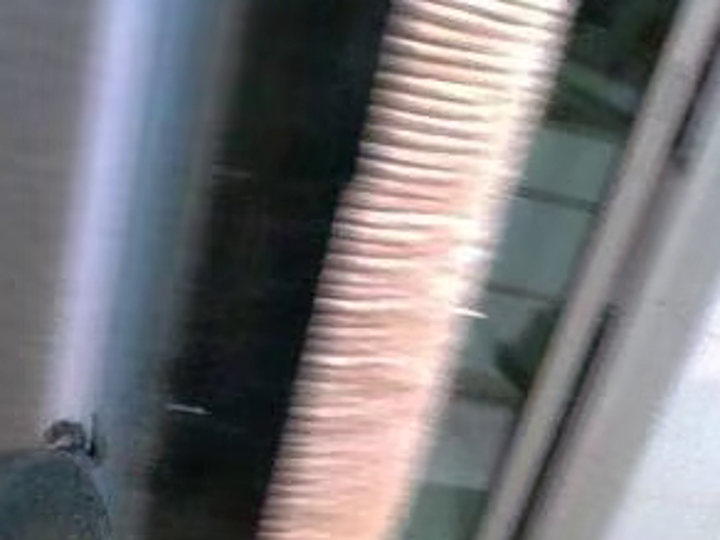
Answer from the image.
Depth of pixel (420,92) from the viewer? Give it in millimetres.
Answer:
102
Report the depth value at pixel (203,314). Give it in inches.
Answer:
4.2
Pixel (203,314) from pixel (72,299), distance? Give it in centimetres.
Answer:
1.4
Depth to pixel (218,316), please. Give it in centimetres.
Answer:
10.6
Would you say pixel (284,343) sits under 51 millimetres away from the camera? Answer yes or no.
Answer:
no
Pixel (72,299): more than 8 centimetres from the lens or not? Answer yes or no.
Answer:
yes
